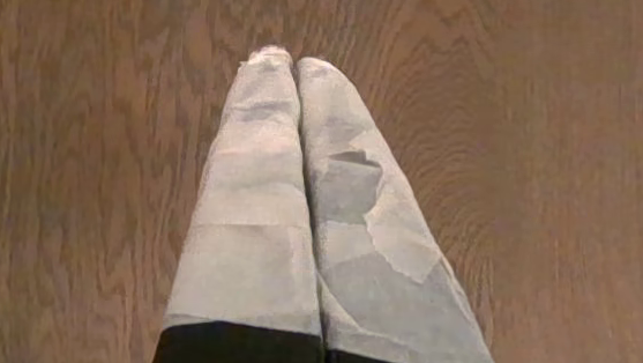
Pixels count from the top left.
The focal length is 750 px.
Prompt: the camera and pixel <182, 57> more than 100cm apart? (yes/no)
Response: No.

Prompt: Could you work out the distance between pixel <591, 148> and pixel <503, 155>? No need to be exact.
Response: 8cm.

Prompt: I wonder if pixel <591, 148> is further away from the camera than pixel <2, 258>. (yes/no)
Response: Yes.

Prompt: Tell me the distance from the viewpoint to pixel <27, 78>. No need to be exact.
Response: 61cm.

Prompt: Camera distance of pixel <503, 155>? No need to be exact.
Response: 68cm.

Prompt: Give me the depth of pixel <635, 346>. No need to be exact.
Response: 68cm.

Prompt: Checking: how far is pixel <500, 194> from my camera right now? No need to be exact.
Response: 67cm.

